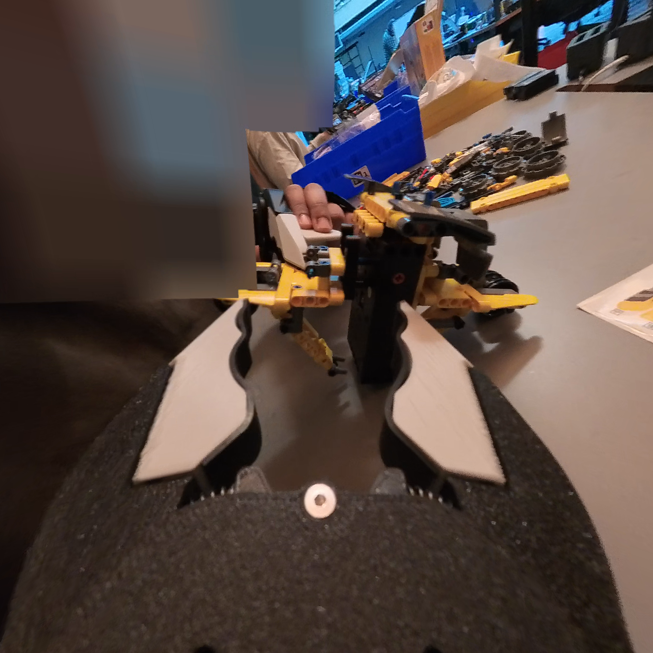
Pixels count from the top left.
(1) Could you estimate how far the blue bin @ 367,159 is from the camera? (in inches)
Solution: 22
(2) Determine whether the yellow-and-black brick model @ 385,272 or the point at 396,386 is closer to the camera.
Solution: point at 396,386
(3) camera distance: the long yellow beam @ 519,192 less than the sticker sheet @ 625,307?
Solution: No
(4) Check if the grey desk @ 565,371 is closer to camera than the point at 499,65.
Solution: Yes
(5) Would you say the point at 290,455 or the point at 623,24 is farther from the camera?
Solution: point at 623,24
